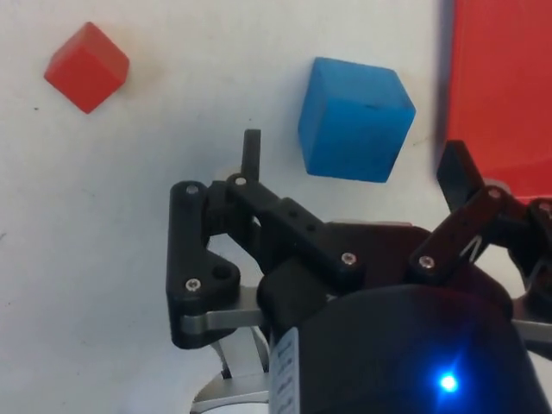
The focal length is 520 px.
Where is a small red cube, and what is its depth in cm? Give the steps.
Position in the image: (86, 67)
Endpoints: (63, 94), (114, 43)
Apparent span = √((114 − 63)² + (94 − 43)²) = 72 px
Real span ≈ 4.0 cm
Depth = focal length × real span / apparent span = 520 × 4.0 / 72 = 28.9 cm
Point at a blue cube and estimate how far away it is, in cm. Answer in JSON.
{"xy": [355, 118], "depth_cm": 27.1}
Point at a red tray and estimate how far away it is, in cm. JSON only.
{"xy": [500, 85], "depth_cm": 32.2}
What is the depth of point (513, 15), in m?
0.294
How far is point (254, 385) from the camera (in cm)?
49.9
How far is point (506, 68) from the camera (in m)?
0.315
